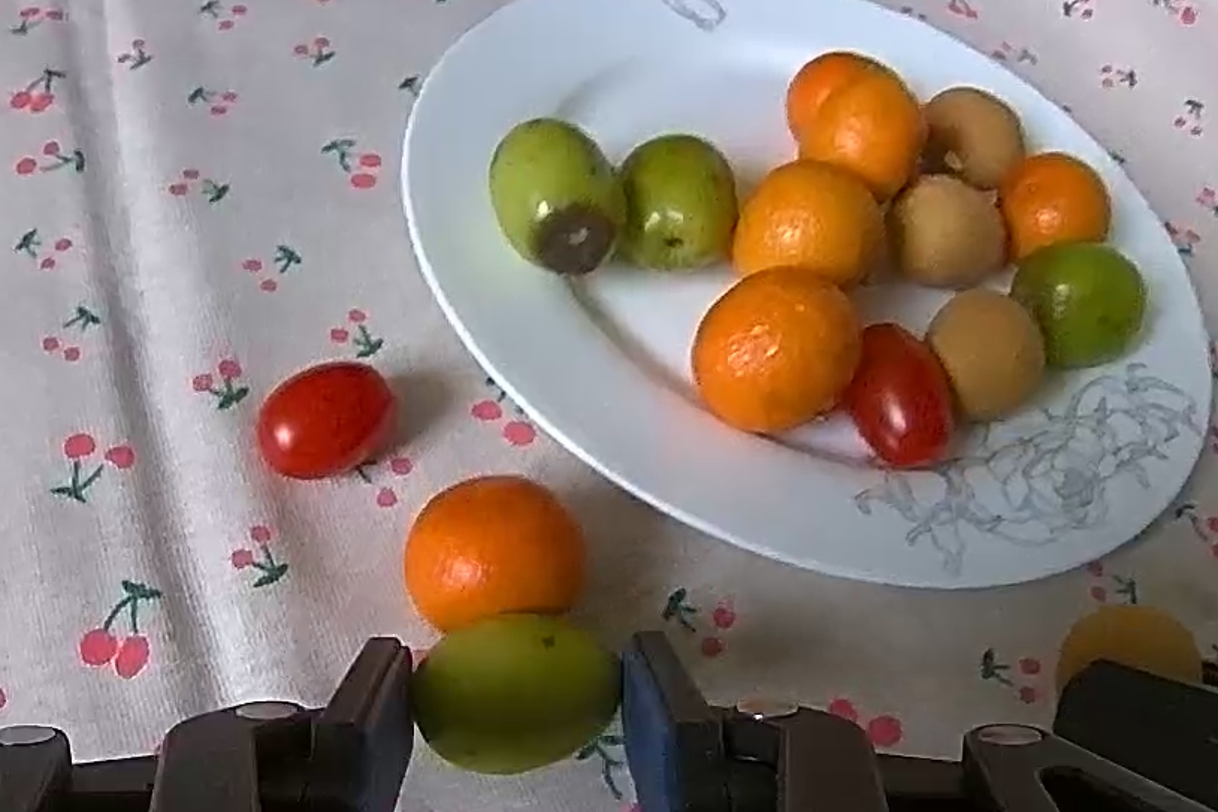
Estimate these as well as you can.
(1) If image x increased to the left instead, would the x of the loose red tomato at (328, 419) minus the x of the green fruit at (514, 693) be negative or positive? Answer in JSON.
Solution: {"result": "positive"}
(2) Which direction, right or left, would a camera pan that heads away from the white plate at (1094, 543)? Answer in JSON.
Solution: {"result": "left"}
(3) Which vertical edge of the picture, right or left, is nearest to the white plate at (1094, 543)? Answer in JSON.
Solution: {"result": "right"}
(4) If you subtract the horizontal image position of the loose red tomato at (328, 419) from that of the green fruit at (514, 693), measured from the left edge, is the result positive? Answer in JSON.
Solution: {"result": "yes"}
